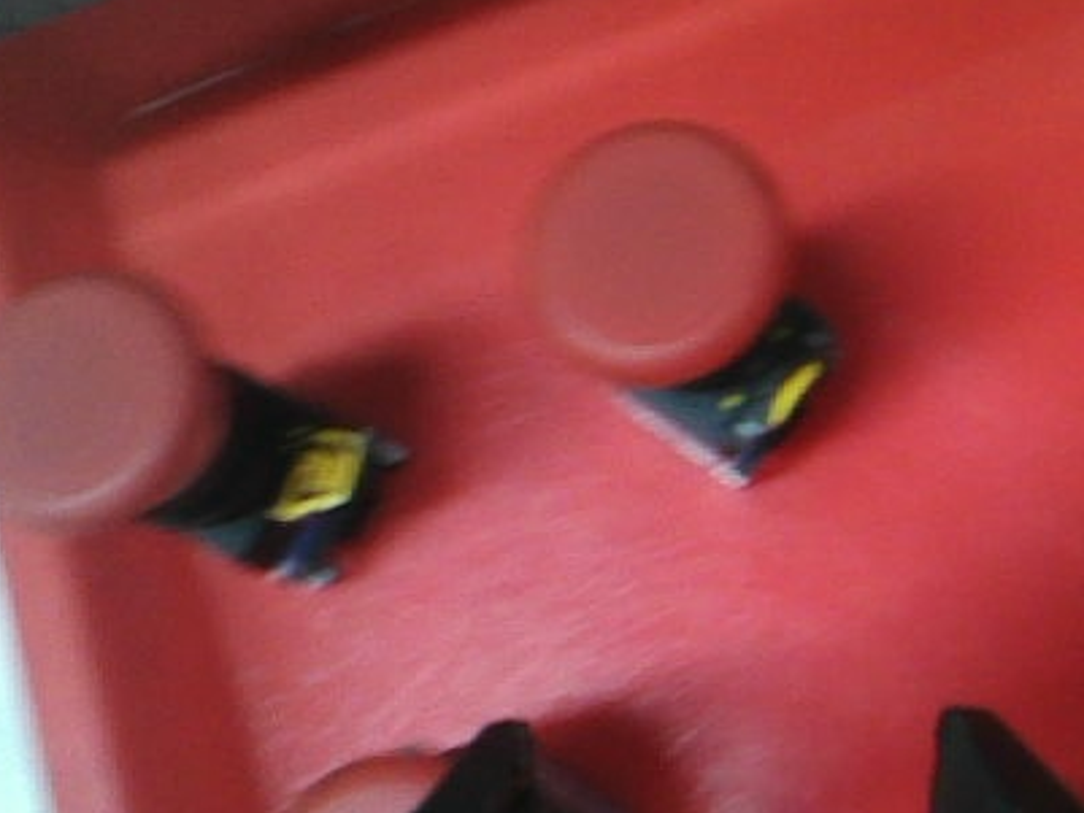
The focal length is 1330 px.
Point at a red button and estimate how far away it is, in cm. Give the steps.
Position in the image: (660, 233)
Opposite edges: (564, 348), (752, 161)
Apparent span = sqrt((752 - 564)^2 + (348 - 161)^2) = 265 px
Real span: about 3.7 cm
Distance from the camera = focal length * real span / apparent span = 1330 * 3.7 / 265 = 18.6 cm
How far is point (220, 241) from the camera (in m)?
0.276
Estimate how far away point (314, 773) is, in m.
0.248
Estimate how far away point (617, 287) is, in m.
0.186
